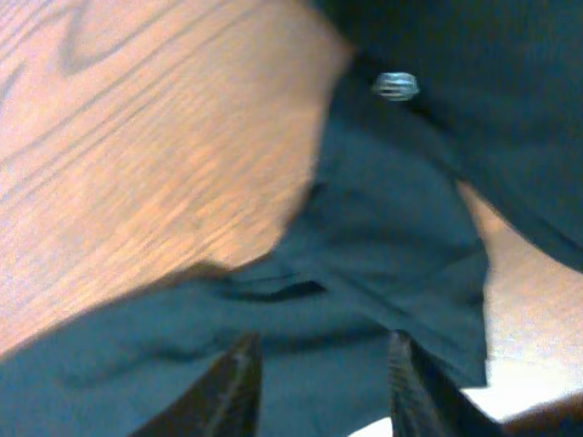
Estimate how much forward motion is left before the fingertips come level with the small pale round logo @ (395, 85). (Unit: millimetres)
approximately 152 millimetres
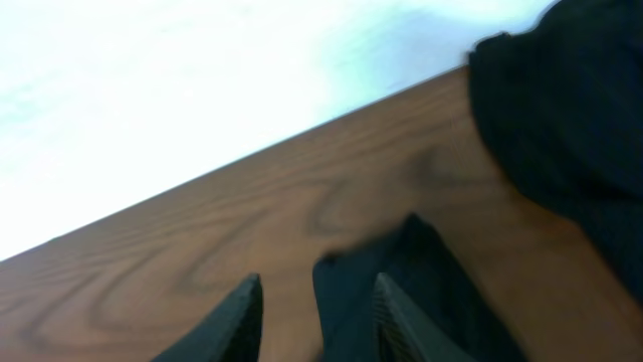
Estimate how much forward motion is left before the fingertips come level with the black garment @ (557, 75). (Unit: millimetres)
approximately 153 millimetres
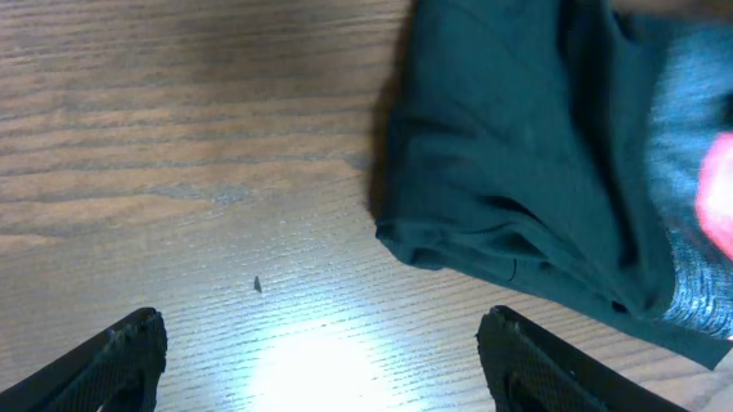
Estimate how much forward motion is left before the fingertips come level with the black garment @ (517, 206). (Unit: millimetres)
approximately 142 millimetres
